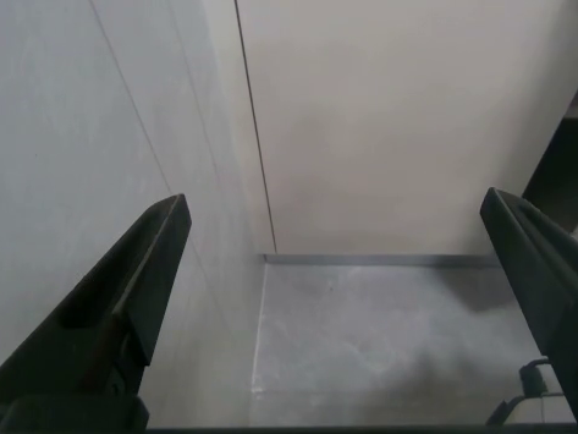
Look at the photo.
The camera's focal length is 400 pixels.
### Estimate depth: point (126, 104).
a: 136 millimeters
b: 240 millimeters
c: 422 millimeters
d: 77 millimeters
b

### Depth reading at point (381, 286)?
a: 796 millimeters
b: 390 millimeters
a

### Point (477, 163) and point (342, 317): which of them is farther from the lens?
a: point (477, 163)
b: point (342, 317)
b

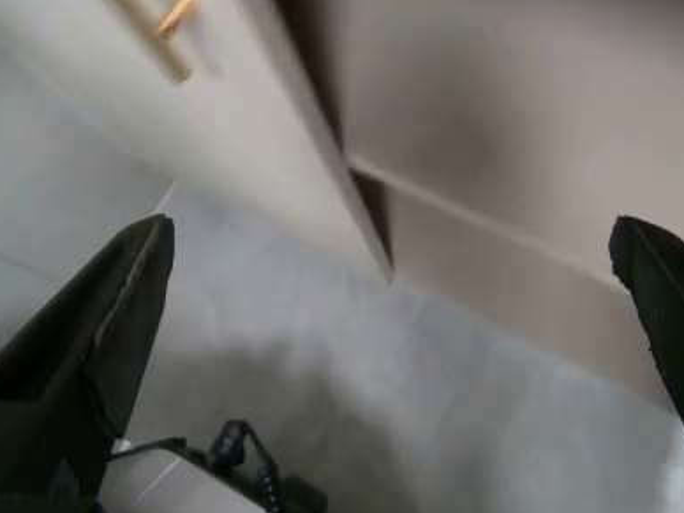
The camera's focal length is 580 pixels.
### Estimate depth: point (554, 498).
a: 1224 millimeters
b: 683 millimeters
b

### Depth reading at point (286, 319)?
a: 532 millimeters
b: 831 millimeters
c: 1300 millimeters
b

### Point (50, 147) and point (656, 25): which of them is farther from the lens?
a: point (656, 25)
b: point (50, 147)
b

